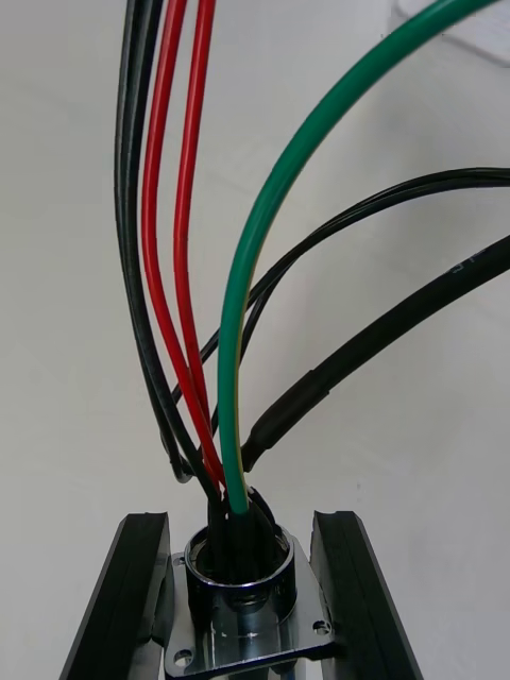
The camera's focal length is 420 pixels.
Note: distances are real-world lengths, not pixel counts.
A straight line from the point at (299, 377) to the point at (69, 522) would be 129 millimeters long.
Seen from the camera, the point at (330, 203) lies at a depth of 212 millimeters.
distance from the point at (68, 476) to the point at (283, 322) is roughly 127 millimeters
